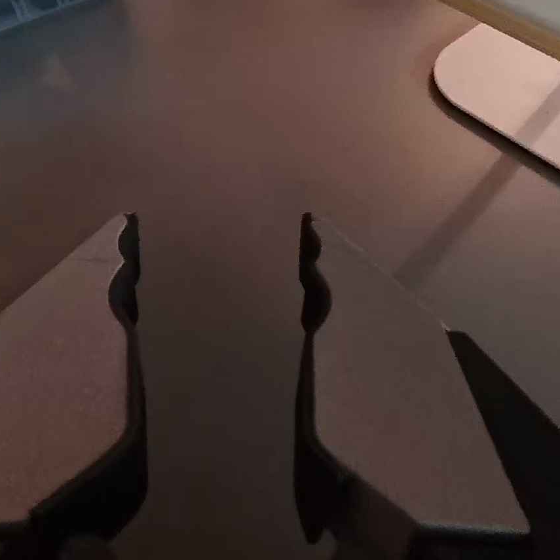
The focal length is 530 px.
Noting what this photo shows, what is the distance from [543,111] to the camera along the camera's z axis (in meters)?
0.240

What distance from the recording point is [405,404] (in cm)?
8.2

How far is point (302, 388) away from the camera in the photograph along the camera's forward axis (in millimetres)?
84

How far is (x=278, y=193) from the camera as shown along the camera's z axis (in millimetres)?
218

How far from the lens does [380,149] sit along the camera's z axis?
232 mm

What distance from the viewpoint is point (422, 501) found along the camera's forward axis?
6.9 cm
